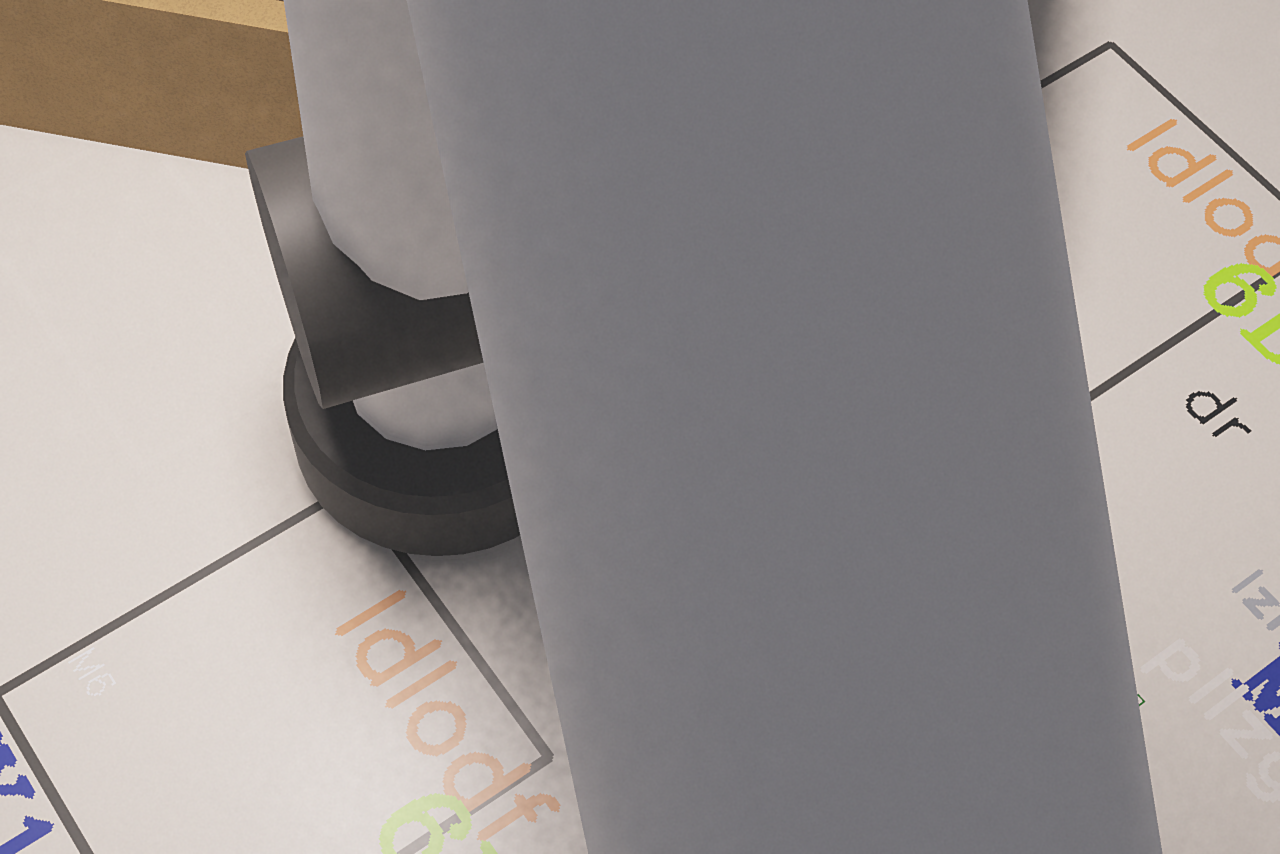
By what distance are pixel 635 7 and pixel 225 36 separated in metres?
0.465

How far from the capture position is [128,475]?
57.5cm

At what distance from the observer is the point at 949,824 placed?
15.4 cm

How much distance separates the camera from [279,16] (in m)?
0.576

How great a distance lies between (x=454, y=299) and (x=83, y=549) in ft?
0.554

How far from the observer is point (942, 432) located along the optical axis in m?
0.150

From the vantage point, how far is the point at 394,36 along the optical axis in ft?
1.158

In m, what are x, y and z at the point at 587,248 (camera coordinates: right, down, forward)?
(-0.004, -0.015, 0.150)

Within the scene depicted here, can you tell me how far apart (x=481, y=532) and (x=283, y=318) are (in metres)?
0.114

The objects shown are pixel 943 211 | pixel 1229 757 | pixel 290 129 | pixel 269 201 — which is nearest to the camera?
pixel 943 211

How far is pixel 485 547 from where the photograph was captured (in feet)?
1.838

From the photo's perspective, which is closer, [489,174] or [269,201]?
[489,174]

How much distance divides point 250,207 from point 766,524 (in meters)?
0.509

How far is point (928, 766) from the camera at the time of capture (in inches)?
6.04

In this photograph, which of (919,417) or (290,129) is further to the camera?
(290,129)

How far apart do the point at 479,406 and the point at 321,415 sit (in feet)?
0.172

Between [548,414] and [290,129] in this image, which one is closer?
[548,414]

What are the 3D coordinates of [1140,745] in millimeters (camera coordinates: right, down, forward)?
(48, 30, 173)

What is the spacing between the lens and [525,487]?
16.7 cm

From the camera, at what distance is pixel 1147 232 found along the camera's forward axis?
638 millimetres

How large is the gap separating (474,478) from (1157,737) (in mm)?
218

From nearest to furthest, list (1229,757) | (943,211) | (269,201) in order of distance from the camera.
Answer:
(943,211), (269,201), (1229,757)

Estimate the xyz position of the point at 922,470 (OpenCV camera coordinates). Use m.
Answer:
(0.023, 0.004, 0.150)
